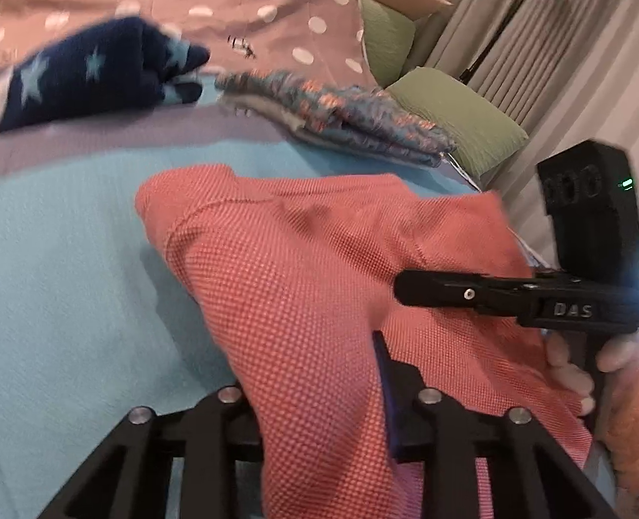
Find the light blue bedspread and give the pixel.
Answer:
(57, 269)

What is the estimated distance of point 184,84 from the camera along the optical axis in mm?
304

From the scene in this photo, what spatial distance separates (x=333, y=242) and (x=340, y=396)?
3.69 inches

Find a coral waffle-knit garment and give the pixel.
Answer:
(304, 254)

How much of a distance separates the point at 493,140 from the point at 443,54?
61.3 centimetres

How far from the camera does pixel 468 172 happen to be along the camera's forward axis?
33.99 inches

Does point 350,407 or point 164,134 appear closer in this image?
point 350,407

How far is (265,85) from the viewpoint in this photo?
0.28 m

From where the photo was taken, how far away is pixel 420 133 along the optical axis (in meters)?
0.32

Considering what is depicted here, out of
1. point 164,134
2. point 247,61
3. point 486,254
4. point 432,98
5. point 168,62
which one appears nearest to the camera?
point 486,254

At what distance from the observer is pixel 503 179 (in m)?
1.04

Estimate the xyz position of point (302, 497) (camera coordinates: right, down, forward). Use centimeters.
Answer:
(-0.5, 6.0, 5.9)

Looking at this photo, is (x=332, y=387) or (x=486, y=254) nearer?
(x=332, y=387)

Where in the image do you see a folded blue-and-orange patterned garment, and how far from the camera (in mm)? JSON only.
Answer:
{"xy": [343, 116], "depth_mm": 233}

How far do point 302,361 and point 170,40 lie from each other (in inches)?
13.44

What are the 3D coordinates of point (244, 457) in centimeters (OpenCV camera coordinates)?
(-2.0, 5.1, 6.5)

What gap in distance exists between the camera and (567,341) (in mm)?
127

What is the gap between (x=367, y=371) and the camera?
8.5cm

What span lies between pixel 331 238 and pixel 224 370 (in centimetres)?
8.3

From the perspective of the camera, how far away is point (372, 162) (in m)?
0.30
